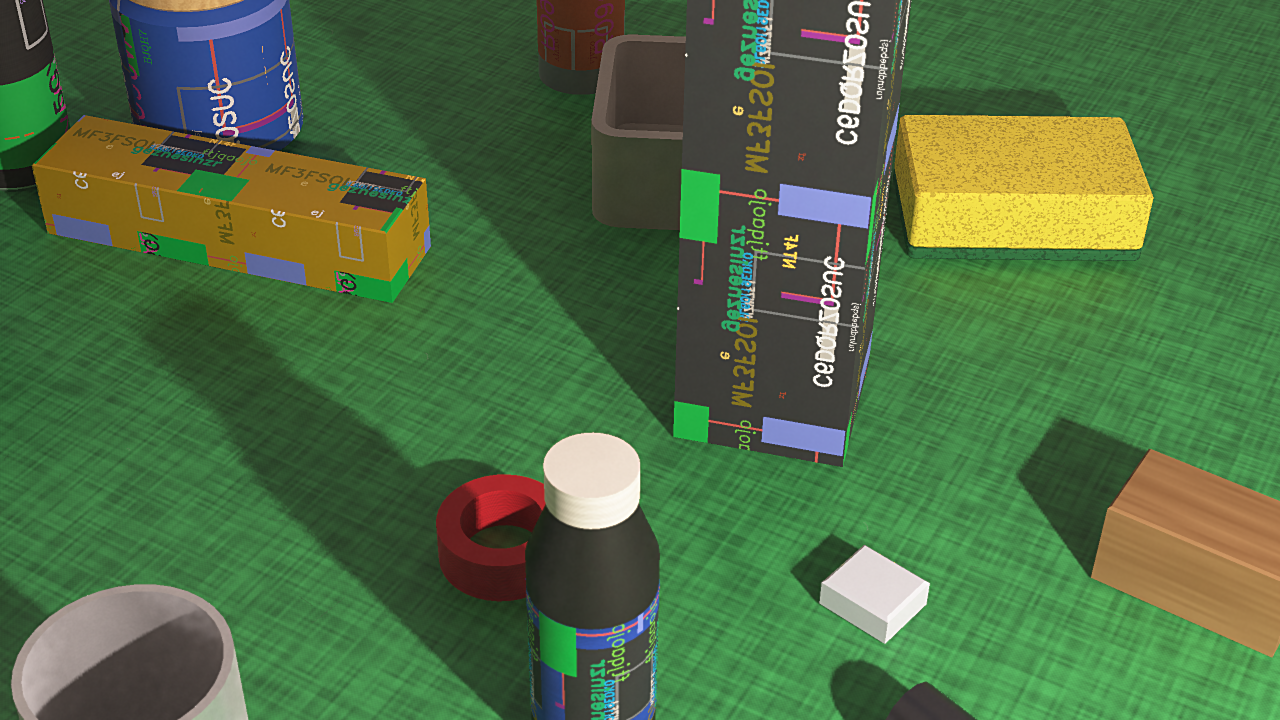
1. Now find how far the block at column 874, row 593 is from the bottle at column 592, row 587. Reply in plain English.
From the bottle at column 592, row 587 to the block at column 874, row 593 it is 0.149 m.
2. Work out whether the bottle at column 592, row 587 or the block at column 874, row 593 is the more distant one. Reply in plain English.
From the camera's viewpoint, the farther of the bottle at column 592, row 587 and the block at column 874, row 593 is the block.
3. Work out how far the box at column 235, row 207 is from the camera's viewpoint. Reply in plain English.
The z-distance from the camera to the box at column 235, row 207 is 0.827 m.
4. How much farther away does the sponge at column 1020, row 188 sit than pixel column 606, row 561? Reply in plain English.
The sponge at column 1020, row 188 sits deeper in the scene than pixel column 606, row 561, by 0.279 m.
